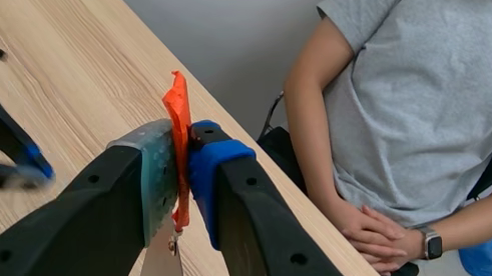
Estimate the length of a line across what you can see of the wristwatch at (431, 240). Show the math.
True span ≈ 5.9 cm
Edge pixels: (427, 226), (436, 258)
Apparent span = √((436 − 427)² + (258 − 226)²) = 33 px
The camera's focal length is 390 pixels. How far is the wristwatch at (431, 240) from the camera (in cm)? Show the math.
Distance = focal length × true span / apparent span = 390 × 5.9 / 33 = 69.7 cm
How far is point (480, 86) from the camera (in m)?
0.696
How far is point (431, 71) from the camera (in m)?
0.711
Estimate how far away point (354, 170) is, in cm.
75.6
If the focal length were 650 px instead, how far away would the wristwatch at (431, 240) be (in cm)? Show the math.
Distance = focal length × true span / apparent span = 650 × 5.9 / 33 = 116.2 cm
